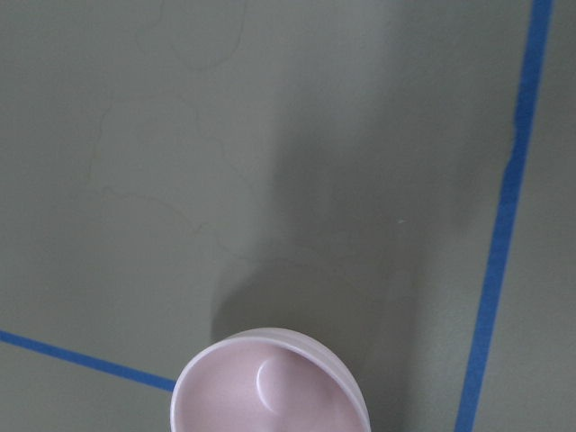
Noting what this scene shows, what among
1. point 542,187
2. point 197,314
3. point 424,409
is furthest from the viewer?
point 197,314

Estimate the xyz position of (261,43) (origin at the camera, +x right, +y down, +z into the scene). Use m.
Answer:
(-0.017, -0.109, 0.264)

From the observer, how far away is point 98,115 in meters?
0.301

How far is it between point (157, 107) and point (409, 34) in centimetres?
17.0

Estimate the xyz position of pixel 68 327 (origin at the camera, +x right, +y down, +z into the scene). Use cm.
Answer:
(-17.4, 8.9, 32.8)

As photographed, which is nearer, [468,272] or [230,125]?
[468,272]

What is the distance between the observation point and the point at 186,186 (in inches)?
11.53

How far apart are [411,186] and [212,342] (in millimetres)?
174

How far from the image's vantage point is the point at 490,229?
23.8 cm

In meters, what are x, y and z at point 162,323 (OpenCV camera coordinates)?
(-0.093, 0.080, 0.306)

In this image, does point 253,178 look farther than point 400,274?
Yes

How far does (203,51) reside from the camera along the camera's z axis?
0.895 feet

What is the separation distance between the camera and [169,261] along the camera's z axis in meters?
0.302

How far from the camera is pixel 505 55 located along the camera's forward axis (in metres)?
0.225

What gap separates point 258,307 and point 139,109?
0.161 meters

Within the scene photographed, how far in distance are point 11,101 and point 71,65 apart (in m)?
0.064

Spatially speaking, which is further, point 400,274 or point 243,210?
point 243,210

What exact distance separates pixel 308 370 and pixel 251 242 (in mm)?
91

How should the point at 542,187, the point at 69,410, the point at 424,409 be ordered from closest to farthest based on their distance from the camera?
the point at 542,187 < the point at 424,409 < the point at 69,410

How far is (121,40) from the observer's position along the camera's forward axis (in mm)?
287

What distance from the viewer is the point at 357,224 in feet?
0.861

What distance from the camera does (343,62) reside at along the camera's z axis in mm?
251

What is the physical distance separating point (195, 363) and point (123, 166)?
0.499 feet
